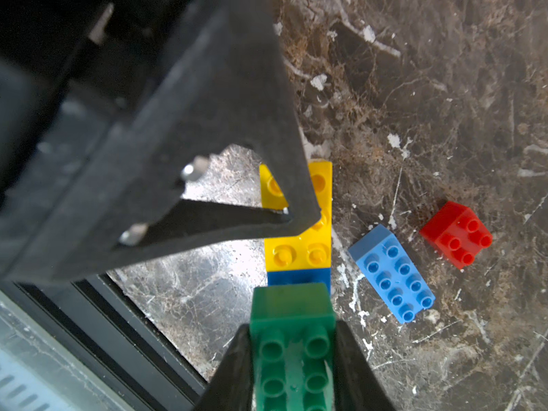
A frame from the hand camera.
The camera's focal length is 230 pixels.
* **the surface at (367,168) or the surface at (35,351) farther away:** The surface at (35,351).
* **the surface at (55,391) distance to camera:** 192 mm.
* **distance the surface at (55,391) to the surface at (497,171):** 370 mm.
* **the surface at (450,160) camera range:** 156 mm.
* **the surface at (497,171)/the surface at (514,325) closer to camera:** The surface at (497,171).
